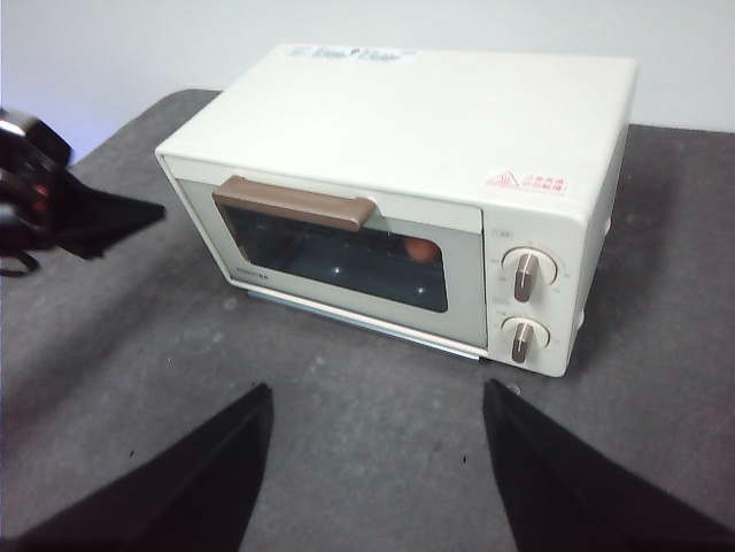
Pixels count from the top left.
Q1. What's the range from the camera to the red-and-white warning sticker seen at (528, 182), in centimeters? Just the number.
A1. 33.6

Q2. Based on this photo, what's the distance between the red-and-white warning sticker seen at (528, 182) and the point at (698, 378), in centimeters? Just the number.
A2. 25.2

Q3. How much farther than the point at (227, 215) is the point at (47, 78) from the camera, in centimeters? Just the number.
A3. 67.9

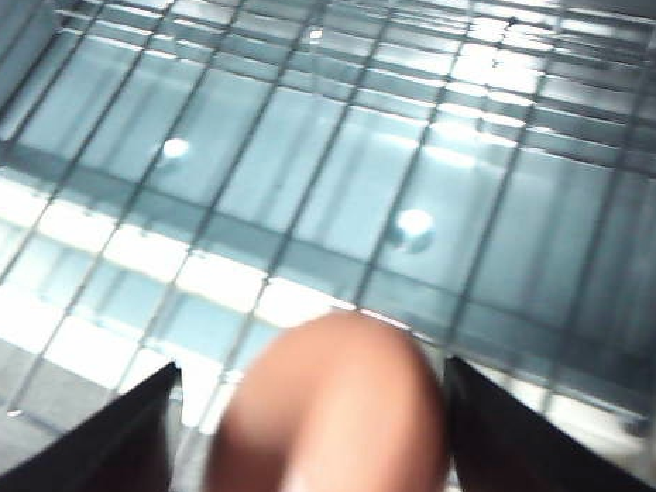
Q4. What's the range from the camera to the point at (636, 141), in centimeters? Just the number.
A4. 21.5

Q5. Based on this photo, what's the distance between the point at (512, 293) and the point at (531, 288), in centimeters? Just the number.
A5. 0.6

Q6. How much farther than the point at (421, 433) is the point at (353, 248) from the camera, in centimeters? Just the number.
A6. 12.0

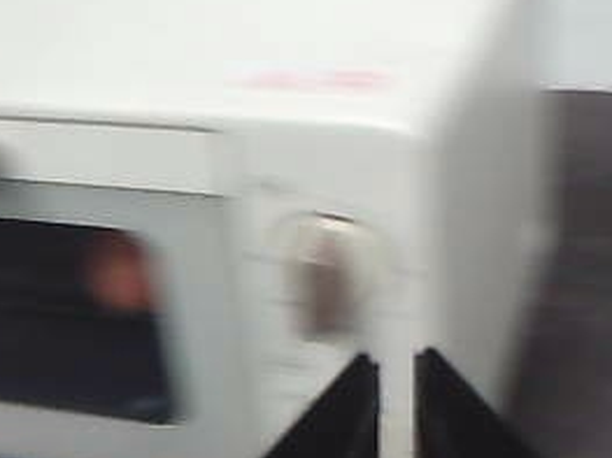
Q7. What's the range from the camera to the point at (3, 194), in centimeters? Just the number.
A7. 36.4

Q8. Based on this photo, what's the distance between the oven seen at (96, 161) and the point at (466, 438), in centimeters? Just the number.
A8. 25.9

